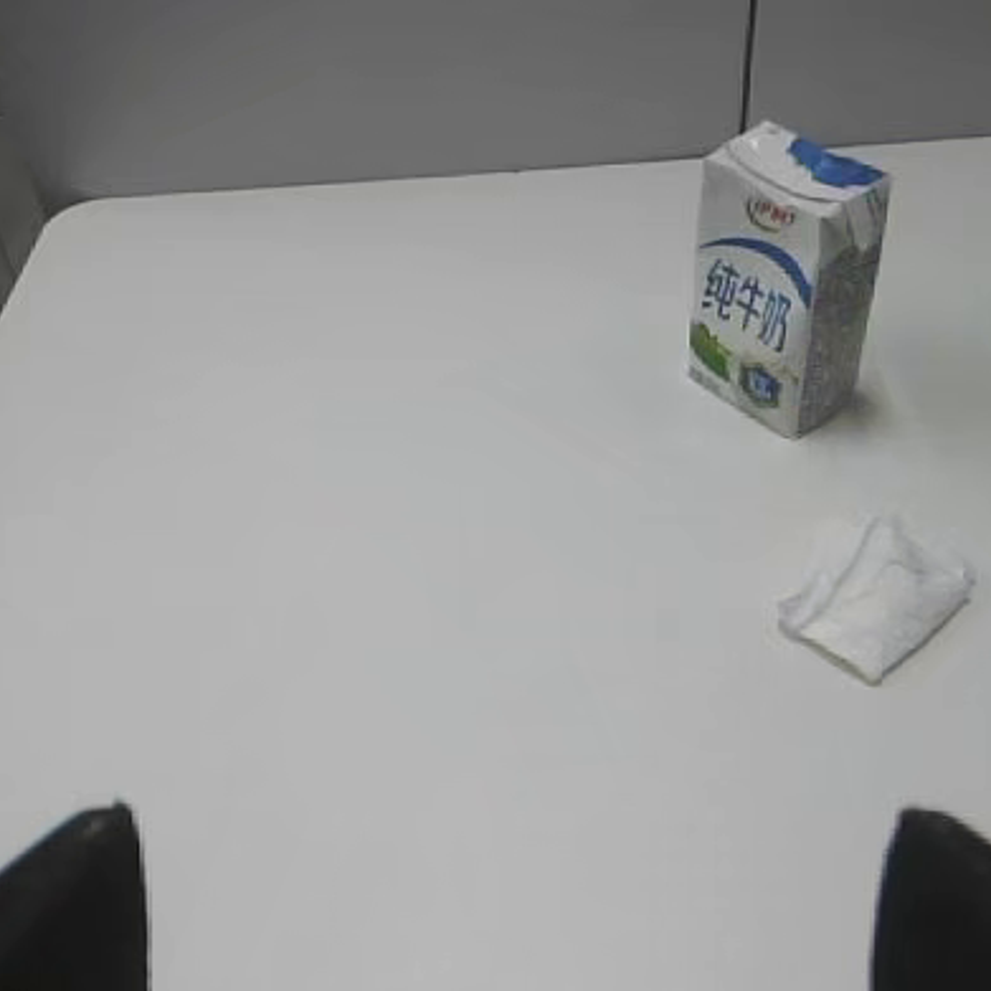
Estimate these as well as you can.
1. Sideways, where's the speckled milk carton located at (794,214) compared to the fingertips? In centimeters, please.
Estimate: 10.2 centimeters to the right.
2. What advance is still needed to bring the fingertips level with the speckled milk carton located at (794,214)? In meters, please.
About 0.342 meters.
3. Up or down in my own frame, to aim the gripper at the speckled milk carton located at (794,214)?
Move up.
